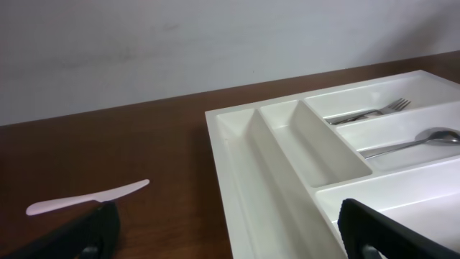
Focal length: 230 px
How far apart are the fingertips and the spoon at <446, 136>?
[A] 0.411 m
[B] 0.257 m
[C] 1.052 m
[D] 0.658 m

A

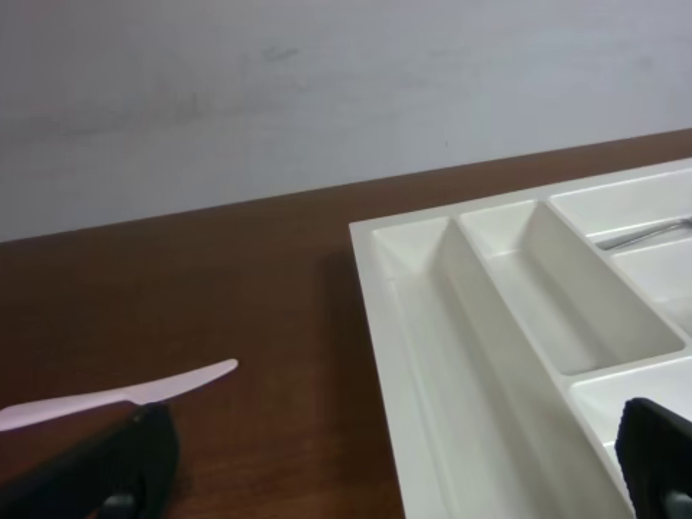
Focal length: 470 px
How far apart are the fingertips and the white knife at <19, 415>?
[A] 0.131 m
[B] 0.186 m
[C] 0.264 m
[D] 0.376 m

D

